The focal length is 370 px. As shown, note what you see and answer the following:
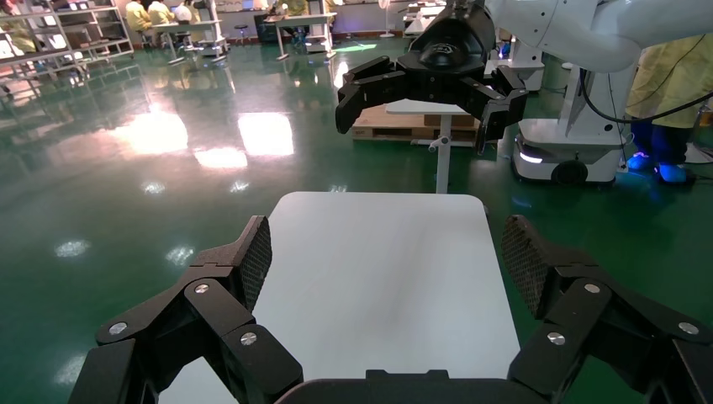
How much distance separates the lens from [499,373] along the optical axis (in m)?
0.598
